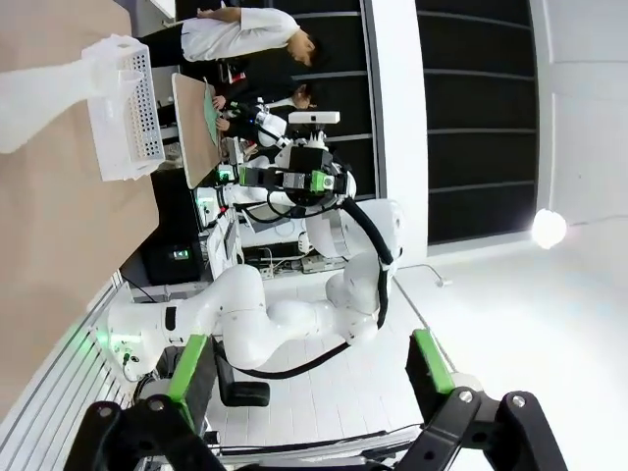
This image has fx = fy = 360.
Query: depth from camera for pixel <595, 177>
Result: 380.9 centimeters
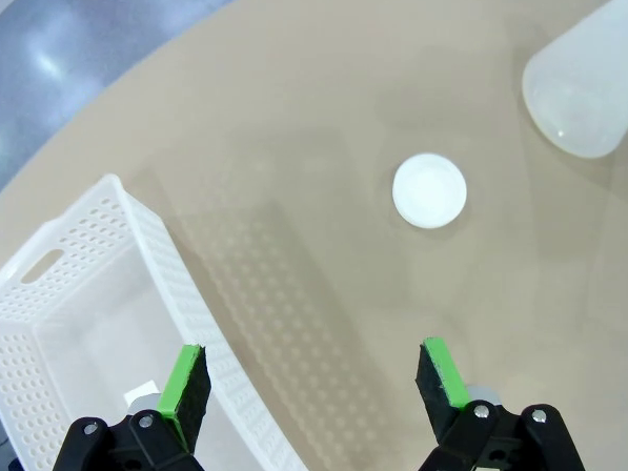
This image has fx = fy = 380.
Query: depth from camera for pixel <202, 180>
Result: 30.0 centimeters
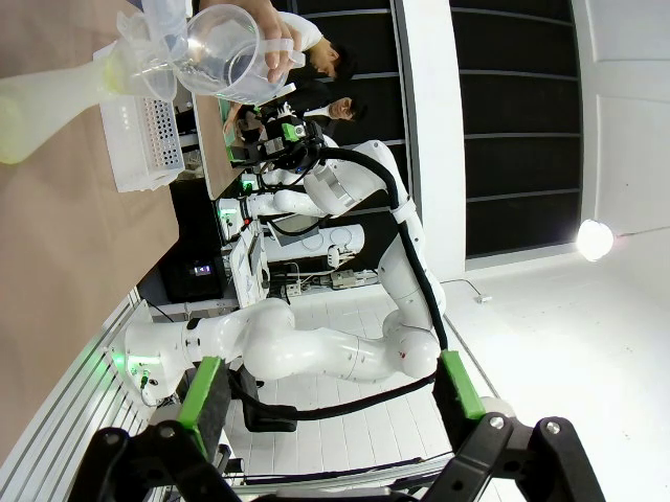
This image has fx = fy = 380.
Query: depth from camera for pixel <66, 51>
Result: 41.6 centimeters
